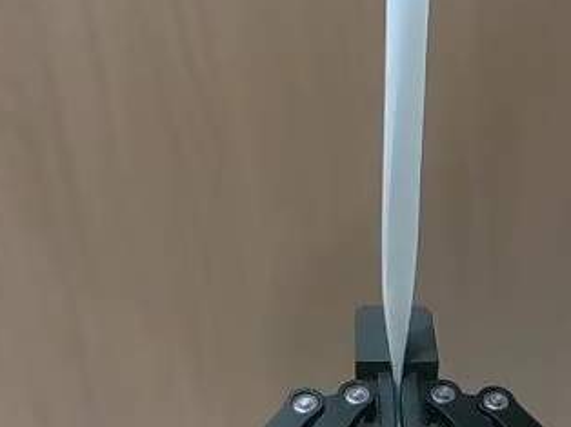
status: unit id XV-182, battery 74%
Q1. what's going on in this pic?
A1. a black gripper is holding a long, thin, whitish object by its tapered end in front of a brown wood-look surface.

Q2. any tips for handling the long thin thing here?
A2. grip it gently, don't crush it

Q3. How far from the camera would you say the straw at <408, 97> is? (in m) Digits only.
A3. 0.144

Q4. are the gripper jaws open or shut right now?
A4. they're pretty much shut, pinching the end of the pale strip.

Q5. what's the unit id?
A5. the unit id is XV-182.

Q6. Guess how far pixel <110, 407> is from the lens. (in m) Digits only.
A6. 0.370

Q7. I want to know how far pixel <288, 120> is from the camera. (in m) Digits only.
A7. 0.351

